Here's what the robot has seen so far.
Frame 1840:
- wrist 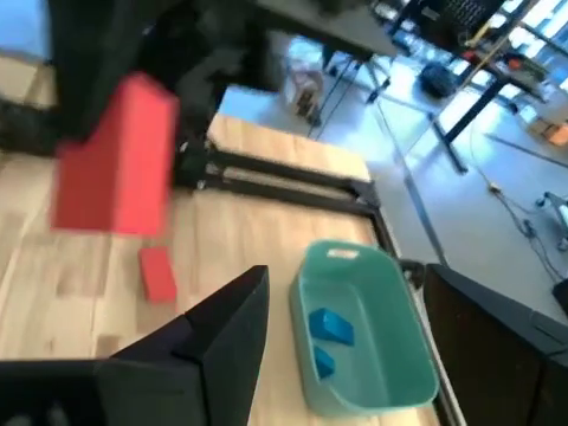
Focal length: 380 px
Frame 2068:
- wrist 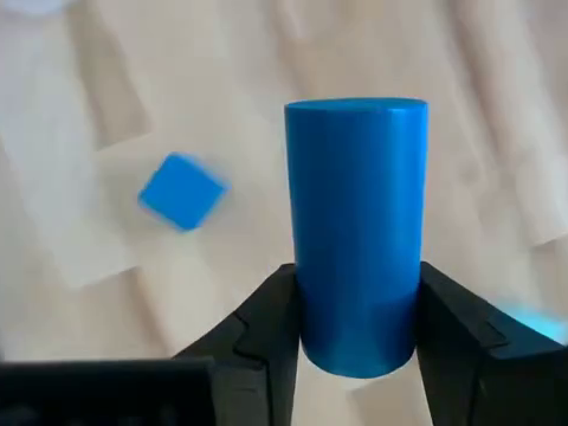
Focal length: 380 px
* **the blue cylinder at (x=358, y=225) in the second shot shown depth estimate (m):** 0.074
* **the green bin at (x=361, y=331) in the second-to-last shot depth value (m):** 0.521
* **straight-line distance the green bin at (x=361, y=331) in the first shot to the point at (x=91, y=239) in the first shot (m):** 0.358
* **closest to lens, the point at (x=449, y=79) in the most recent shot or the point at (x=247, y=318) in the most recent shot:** point at (x=247, y=318) in the most recent shot
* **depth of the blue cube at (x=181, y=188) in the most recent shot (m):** 0.203
